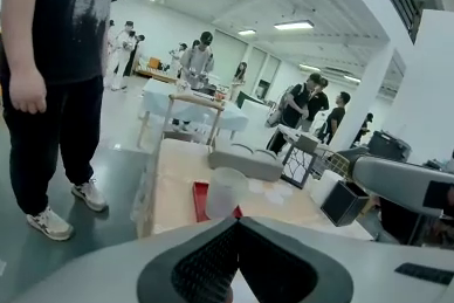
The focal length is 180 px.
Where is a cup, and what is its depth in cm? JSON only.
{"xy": [227, 186], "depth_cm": 31.7}
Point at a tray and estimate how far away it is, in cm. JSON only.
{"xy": [199, 188], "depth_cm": 41.9}
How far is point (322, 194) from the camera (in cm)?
53.0
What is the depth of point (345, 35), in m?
3.112
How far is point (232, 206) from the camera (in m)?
0.337
